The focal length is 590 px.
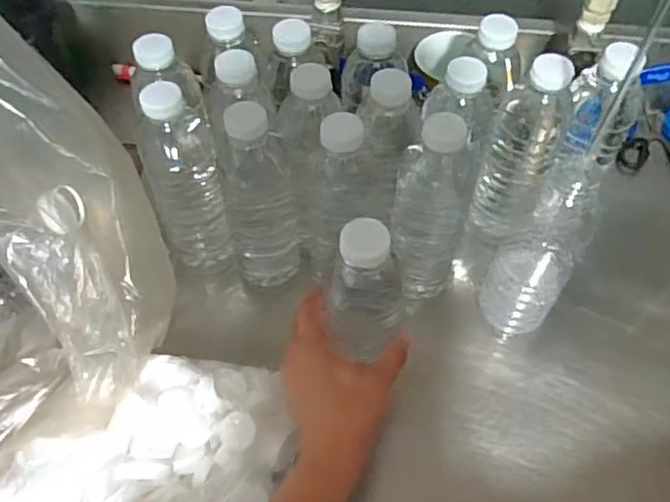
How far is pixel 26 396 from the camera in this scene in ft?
1.621

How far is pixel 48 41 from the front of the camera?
629 mm

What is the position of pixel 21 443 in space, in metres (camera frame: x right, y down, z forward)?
(-0.234, 0.144, 0.444)

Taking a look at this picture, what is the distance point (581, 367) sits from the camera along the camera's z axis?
55.1 centimetres

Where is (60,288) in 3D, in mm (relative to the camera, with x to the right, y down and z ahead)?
(-201, 28, 435)

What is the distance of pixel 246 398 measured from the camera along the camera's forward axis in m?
0.463

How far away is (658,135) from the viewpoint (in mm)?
693

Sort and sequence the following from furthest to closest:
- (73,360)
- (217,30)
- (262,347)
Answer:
(262,347) > (217,30) > (73,360)

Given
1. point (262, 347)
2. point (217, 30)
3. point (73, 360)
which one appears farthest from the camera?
point (262, 347)

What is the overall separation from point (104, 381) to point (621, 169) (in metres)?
0.572

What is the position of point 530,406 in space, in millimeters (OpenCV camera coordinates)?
(173, 138, 528)

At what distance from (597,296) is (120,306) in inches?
18.48

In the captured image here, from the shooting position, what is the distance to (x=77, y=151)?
41.8 cm

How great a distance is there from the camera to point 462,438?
1.679 feet

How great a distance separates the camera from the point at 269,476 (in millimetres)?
446

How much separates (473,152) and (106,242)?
0.971 feet

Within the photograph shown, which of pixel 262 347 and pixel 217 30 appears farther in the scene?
pixel 262 347

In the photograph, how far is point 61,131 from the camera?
0.414 m

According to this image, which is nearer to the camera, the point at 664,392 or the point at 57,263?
the point at 57,263

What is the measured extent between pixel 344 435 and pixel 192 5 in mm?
529

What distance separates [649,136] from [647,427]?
35.2cm

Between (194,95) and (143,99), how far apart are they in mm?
82

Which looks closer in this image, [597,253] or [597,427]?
[597,427]
